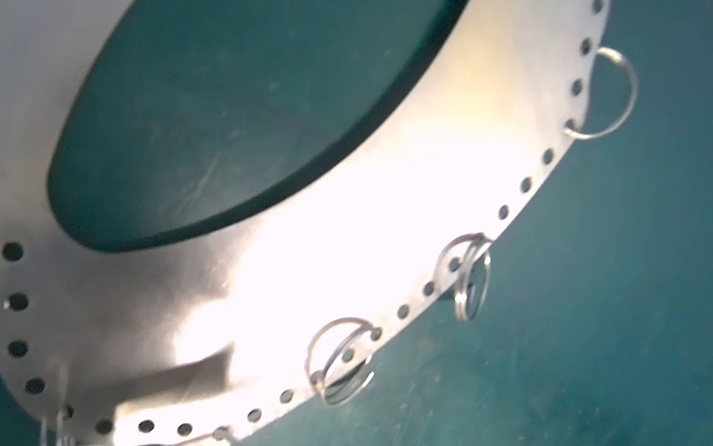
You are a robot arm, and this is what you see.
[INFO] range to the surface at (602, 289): 190 mm.
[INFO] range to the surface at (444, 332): 150 mm.
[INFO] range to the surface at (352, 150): 114 mm.
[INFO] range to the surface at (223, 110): 93 mm.
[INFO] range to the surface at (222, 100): 92 mm.
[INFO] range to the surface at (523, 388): 181 mm.
